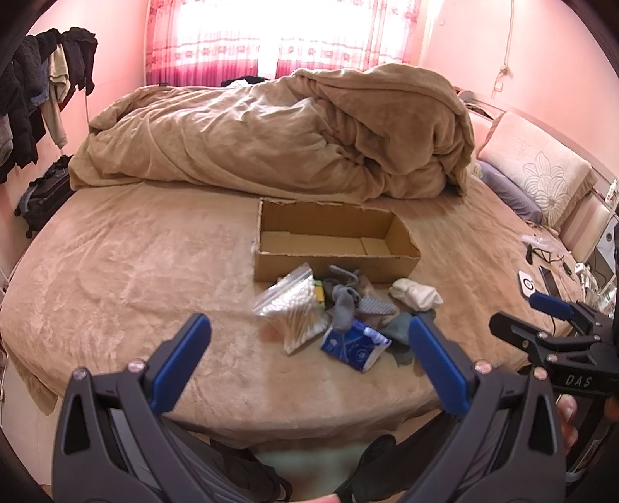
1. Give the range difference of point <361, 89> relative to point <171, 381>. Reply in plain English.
From the viewpoint, point <361, 89> is farther than point <171, 381> by approximately 32.8 cm.
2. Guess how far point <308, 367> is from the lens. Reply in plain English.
In camera coordinates, point <308, 367> has a depth of 27.4 cm.
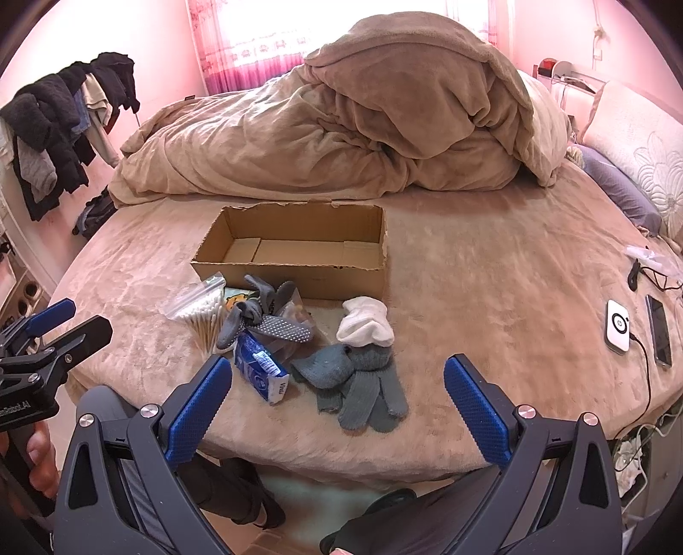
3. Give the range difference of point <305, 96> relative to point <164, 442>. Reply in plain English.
From the viewpoint, point <305, 96> is farther than point <164, 442> by approximately 37.7 cm.
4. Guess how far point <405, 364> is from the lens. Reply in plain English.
In camera coordinates, point <405, 364> has a depth of 27.6 cm.
